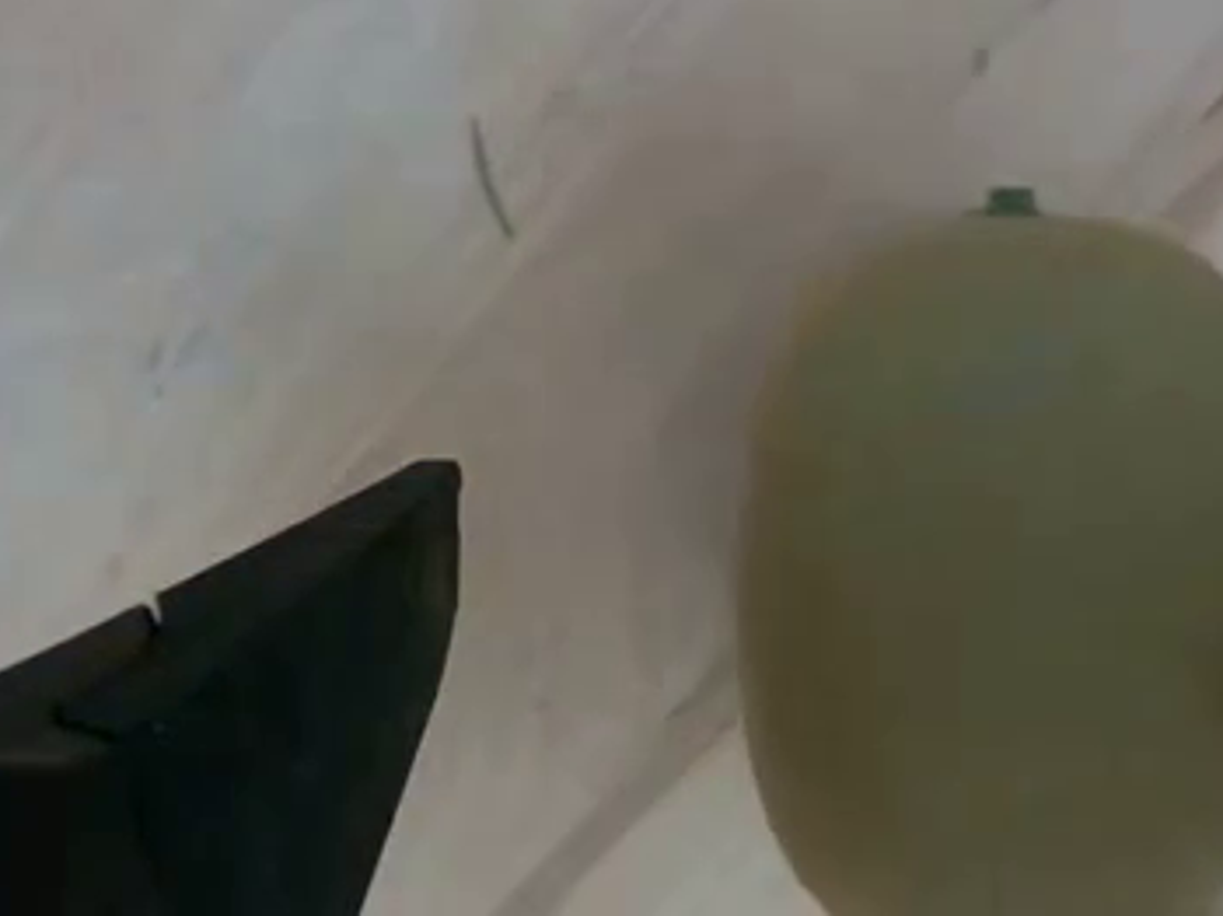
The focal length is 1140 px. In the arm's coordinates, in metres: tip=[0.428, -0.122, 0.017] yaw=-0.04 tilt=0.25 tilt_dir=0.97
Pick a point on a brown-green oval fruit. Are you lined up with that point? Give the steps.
Brown-green oval fruit: at (1022, 571)
Where the gripper would land: (851, 495)
Error right in the image ≈ 0.010 m
Error up in the image ≈ 0.000 m
Image right, in the arm's axes = (cos(yaw), sin(yaw)) = (cos(-0.04), sin(-0.04)) = (0.999, -0.040)
Image up, in the arm's axes = (-sin(yaw), cos(yaw)) = (0.040, 0.999)
Move = error right × image right + error up × image up = 0.010 × (0.999, -0.040) + 0.000 × (0.040, 0.999) = (0.010, 0.000) m
Target = tip + move = (0.428, -0.122) + (0.010, 0.000) = (0.438, -0.122) m
Distance to move = √(0.010² + 0.000²) = 0.010 m
Lined up (within 0.02 m)? 0.010 < 0.02, so yes
